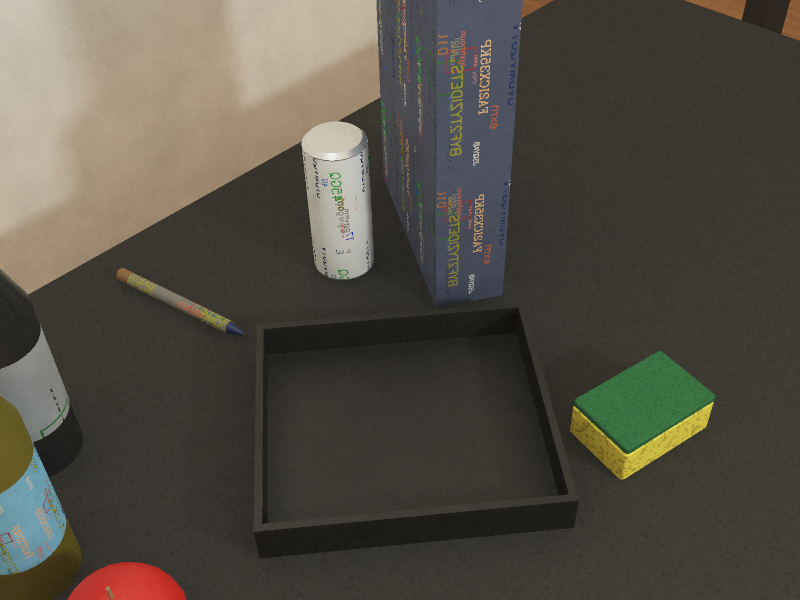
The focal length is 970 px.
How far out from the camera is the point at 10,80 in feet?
3.20

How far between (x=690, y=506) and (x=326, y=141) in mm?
387

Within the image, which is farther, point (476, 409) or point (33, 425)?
point (476, 409)

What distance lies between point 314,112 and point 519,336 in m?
0.65

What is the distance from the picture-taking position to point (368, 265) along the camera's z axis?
2.785 ft

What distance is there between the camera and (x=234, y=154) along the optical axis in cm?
125.0

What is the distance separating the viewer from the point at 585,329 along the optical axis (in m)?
0.80

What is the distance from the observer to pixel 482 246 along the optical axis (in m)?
0.79

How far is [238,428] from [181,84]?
0.55m

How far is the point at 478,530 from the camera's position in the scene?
65.2 cm

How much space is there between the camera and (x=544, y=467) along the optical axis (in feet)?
2.28

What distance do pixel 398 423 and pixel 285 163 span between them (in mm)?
362

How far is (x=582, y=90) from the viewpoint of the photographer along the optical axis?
1070mm

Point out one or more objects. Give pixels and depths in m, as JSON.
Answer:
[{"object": "marker", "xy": [179, 302], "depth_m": 0.819}, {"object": "tray", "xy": [404, 432], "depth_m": 0.721}]

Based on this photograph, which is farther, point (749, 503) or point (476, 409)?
point (476, 409)

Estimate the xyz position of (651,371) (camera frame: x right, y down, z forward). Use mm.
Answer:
(186, 53, 715)

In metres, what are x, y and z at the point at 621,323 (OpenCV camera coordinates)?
(0.184, 0.019, 0.804)

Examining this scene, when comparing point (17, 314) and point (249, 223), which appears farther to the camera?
point (249, 223)
